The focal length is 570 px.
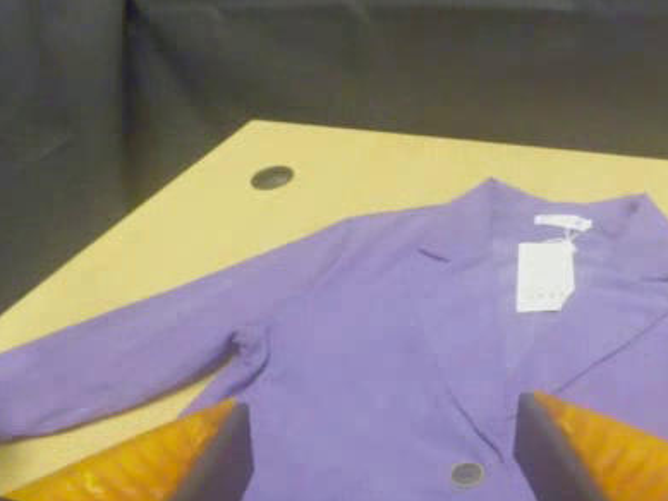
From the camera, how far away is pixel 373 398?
1.186ft

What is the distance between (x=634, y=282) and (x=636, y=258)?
28 mm

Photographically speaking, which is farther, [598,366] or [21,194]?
[21,194]

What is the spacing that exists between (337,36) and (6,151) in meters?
0.665

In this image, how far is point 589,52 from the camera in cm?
49.9

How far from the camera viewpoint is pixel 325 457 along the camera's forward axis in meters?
0.324

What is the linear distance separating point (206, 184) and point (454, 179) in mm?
296

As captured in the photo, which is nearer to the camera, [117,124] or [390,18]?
[390,18]

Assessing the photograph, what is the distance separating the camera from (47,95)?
886 mm

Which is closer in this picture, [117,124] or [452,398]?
[452,398]

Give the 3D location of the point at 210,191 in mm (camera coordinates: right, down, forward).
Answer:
(-148, -77, 643)

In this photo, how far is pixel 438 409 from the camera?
13.57 inches

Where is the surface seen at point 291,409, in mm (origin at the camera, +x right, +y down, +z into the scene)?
(-30, 123, 360)

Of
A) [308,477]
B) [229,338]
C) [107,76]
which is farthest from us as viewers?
[107,76]

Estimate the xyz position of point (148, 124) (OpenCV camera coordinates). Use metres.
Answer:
(-0.372, -0.271, 1.024)

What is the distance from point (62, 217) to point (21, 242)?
0.110 metres

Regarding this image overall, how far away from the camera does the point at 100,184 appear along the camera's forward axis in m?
1.075

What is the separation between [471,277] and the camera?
43.6cm

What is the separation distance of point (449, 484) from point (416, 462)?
2.7cm

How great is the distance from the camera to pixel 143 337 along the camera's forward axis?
0.412 metres

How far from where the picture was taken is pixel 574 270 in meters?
0.417

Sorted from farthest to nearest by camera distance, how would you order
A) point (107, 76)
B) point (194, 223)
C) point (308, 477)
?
point (107, 76) → point (194, 223) → point (308, 477)

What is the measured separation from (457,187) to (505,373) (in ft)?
0.878
